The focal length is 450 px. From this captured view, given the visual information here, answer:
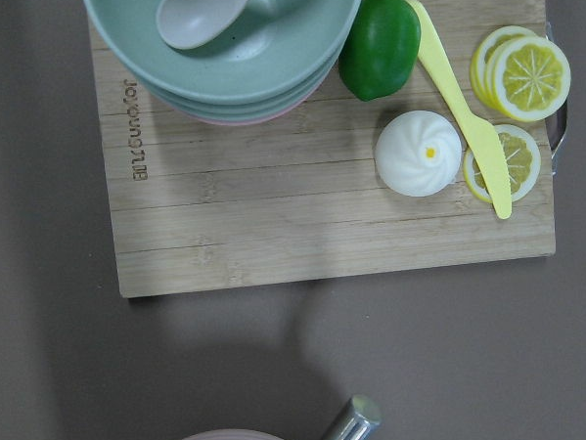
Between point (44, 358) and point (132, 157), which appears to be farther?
point (44, 358)

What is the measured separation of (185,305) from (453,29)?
285 mm

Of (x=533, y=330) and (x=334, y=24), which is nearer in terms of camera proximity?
(x=334, y=24)

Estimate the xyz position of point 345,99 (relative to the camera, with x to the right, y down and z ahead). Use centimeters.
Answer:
(3.8, -8.7, 32.6)

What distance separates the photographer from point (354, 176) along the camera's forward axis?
33.1 cm

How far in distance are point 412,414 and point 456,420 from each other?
0.038m

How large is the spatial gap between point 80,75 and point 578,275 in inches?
16.31

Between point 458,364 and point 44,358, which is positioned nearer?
point 44,358

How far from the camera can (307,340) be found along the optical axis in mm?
355

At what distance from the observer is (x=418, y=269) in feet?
1.168

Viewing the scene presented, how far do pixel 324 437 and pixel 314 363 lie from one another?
118 millimetres

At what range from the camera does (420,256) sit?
34.1cm

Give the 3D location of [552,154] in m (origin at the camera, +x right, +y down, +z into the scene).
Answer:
(0.201, -0.050, 0.350)

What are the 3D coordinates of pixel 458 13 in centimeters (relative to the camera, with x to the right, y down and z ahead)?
(12.0, -15.0, 32.8)

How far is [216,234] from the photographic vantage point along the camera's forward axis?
32.7cm

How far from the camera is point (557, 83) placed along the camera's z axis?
32.0cm

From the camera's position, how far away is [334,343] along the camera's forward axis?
0.357m

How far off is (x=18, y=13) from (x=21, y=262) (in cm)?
17.9

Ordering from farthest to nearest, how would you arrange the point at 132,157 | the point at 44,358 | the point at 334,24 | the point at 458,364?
the point at 458,364
the point at 44,358
the point at 132,157
the point at 334,24

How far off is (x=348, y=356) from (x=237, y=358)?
0.288 feet

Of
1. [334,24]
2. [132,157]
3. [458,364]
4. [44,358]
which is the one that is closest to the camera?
[334,24]

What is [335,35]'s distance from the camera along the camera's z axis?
217 mm

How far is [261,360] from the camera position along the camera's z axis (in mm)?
354
